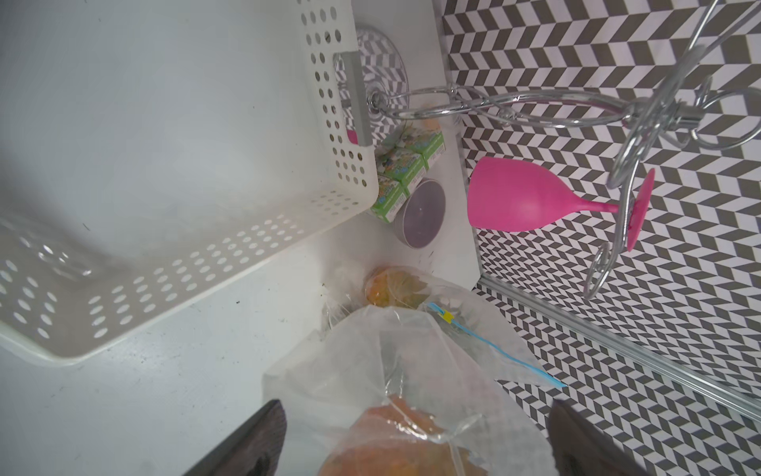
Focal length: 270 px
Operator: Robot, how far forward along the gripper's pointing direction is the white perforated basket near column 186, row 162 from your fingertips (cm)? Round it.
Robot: 21 cm
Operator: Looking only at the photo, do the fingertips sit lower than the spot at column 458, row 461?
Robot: No
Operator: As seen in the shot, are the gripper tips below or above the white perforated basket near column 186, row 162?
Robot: Below
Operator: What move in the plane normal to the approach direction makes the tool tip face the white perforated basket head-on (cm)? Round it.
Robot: Left by 21 cm, up by 4 cm
